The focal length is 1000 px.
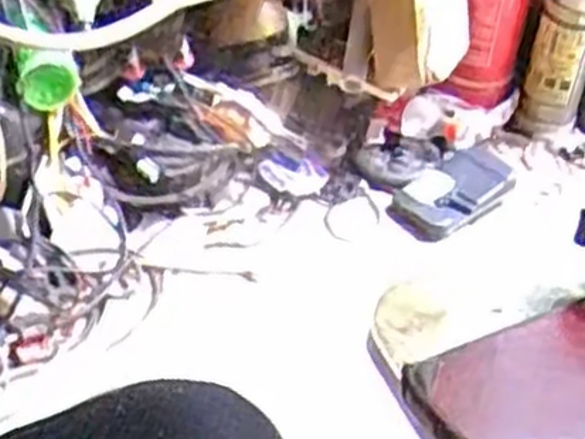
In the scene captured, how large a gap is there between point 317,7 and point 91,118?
13.54 inches

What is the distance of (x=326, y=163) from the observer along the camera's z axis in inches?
55.33

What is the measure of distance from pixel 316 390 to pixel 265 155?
358 mm

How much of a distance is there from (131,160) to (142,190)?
0.039 metres

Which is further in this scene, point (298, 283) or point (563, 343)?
point (298, 283)

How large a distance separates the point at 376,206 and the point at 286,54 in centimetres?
25.3

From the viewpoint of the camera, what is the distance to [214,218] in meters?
1.304

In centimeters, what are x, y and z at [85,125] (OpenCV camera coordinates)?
(-25.6, -11.7, 126.0)

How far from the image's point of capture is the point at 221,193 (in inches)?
50.71

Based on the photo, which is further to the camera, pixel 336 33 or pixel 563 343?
pixel 336 33

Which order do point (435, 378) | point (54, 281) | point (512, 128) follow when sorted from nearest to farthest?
point (435, 378)
point (54, 281)
point (512, 128)

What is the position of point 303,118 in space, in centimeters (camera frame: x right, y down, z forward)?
(1.7, -14.6, 144.1)

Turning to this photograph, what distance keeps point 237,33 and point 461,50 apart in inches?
11.71

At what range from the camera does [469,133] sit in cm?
152.8

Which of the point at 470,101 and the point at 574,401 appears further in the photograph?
the point at 470,101

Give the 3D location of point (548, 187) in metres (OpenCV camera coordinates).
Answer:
(0.378, -0.047, 1.455)

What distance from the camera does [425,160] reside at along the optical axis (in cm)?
144.7

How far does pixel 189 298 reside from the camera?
1239mm

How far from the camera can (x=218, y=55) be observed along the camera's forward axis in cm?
133.6

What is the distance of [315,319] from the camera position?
122.6 cm

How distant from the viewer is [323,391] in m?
1.167

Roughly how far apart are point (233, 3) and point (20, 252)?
40.8cm

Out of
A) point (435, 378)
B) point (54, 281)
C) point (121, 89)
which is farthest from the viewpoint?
point (121, 89)
